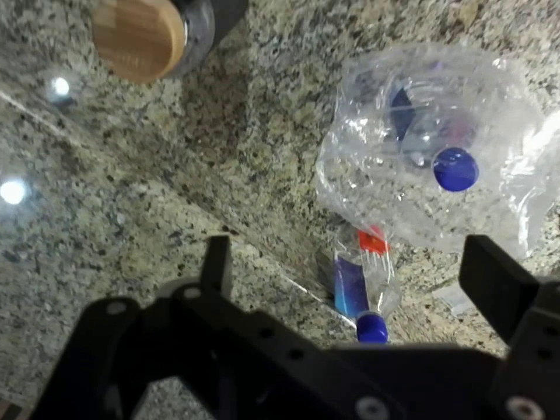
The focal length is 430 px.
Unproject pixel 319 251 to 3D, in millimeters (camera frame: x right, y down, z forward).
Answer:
(55, 56, 588)

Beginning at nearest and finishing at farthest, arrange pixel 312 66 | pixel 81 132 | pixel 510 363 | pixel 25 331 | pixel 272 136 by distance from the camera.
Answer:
pixel 510 363
pixel 81 132
pixel 312 66
pixel 272 136
pixel 25 331

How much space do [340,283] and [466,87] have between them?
0.861ft

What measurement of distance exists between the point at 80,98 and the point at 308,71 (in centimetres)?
25.2

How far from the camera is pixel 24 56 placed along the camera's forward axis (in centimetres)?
45.2

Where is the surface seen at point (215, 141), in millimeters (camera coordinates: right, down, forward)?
(-78, -83, 518)

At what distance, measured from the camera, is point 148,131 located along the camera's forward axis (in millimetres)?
506

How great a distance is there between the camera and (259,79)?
18.64 inches

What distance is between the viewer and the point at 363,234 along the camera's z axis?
52.5 cm

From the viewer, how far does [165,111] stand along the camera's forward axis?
0.500m

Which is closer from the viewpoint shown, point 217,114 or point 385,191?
point 217,114

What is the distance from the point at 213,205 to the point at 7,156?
0.214m

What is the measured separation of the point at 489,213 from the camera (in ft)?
1.799

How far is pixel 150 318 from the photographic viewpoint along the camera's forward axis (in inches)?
4.43

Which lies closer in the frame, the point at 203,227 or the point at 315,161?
the point at 203,227

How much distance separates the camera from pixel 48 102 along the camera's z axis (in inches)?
16.52

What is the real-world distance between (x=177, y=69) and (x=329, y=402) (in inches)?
9.48

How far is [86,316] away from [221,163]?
0.438 m

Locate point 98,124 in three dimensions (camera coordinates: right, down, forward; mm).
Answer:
(-194, -91, 453)

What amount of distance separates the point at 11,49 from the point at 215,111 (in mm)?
221

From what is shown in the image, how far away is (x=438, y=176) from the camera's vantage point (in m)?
0.333

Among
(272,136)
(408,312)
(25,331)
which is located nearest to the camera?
(272,136)

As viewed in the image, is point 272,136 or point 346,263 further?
point 346,263
